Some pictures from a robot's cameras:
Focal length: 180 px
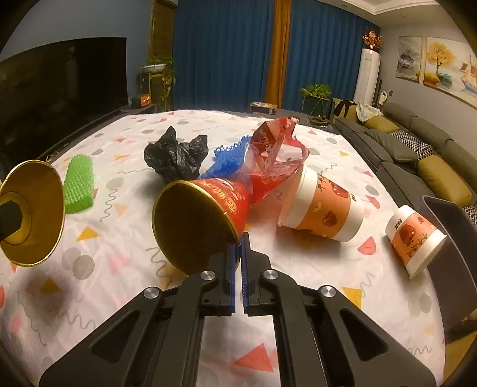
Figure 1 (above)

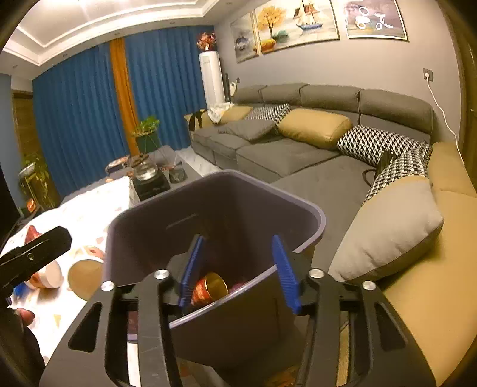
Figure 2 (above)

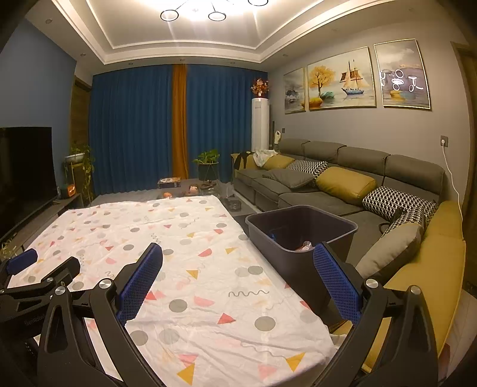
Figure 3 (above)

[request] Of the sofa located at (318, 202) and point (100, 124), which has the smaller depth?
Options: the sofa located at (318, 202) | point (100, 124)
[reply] the sofa located at (318, 202)
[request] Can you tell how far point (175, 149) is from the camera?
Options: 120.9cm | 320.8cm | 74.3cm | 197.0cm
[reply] 320.8cm
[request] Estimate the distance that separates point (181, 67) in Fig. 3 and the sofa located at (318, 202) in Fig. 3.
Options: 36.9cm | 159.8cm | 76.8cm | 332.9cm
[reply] 332.9cm
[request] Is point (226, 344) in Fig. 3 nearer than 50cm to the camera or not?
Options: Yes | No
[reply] Yes
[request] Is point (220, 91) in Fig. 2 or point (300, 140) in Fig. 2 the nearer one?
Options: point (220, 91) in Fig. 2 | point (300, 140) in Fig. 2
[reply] point (300, 140) in Fig. 2
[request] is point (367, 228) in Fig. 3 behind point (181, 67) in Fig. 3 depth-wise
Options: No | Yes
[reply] No
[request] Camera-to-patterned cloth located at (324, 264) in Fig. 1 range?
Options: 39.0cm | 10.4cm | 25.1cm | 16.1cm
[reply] 16.1cm
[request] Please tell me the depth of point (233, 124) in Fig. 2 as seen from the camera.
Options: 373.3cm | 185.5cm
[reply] 185.5cm
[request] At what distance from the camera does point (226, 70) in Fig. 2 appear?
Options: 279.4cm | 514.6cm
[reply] 279.4cm
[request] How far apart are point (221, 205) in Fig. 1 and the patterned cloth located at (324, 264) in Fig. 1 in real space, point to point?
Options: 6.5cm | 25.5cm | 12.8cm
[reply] 12.8cm
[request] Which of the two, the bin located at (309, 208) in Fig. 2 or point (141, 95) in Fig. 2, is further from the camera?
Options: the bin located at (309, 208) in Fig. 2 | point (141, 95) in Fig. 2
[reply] point (141, 95) in Fig. 2
